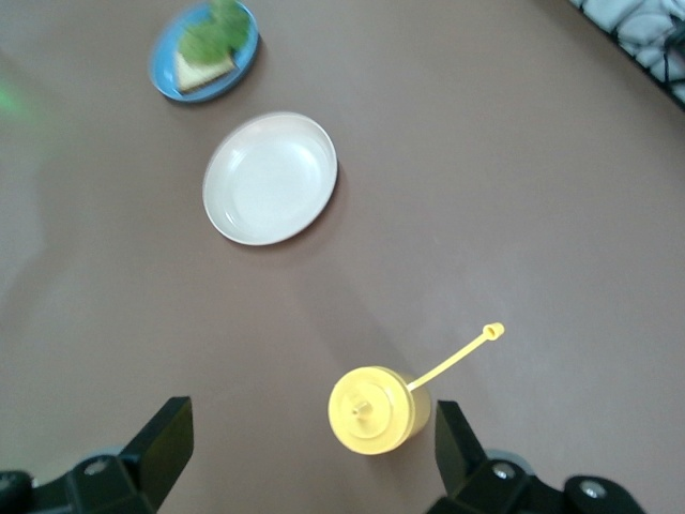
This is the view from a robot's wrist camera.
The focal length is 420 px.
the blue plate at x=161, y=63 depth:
71.1 cm
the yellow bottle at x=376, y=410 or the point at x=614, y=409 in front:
the yellow bottle at x=376, y=410
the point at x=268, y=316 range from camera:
52.4 cm
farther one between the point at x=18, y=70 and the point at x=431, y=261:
the point at x=18, y=70
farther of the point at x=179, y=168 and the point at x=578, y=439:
the point at x=179, y=168
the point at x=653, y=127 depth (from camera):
46.3 cm
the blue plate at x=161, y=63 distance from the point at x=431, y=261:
58.6 cm
